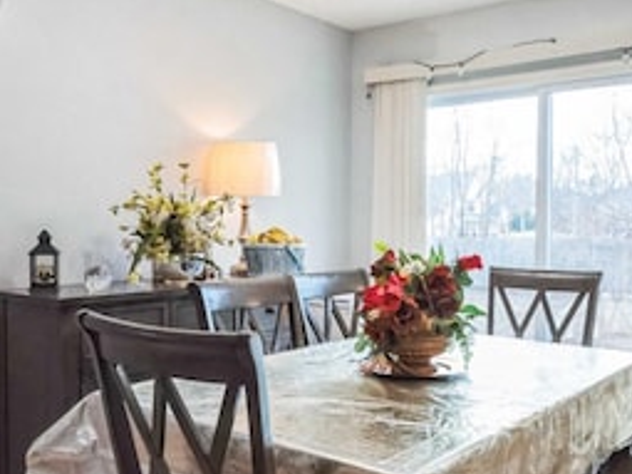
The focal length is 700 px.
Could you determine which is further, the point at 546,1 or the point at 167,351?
the point at 546,1

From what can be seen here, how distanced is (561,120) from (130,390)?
9.98 ft

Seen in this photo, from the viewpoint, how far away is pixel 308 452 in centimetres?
128

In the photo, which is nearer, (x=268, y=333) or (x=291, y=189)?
(x=268, y=333)

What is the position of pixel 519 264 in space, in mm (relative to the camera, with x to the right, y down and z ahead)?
(1133, 156, 3912)

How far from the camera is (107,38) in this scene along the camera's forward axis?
305 centimetres

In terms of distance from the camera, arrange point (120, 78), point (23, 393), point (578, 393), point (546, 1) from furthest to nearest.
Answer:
1. point (546, 1)
2. point (120, 78)
3. point (23, 393)
4. point (578, 393)

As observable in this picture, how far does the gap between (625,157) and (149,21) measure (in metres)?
2.42

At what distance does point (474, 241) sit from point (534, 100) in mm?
859

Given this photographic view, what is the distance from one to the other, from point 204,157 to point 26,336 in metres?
1.30

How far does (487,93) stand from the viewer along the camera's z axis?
3990mm

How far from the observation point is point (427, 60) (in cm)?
414

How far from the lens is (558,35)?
3.67 m

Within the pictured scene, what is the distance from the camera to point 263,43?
3.84m

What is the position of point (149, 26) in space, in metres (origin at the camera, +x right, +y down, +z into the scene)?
(-0.76, -0.96, 3.22)

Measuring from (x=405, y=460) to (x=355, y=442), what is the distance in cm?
13

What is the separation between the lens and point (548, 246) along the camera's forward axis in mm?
3807

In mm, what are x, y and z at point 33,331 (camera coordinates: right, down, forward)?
(-997, 335, 2467)

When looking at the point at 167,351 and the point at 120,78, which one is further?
the point at 120,78

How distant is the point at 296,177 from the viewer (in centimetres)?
410

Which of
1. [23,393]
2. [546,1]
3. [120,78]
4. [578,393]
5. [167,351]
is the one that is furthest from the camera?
[546,1]

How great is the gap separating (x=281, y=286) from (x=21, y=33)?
4.74 ft

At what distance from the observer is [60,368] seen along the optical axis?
2360 millimetres
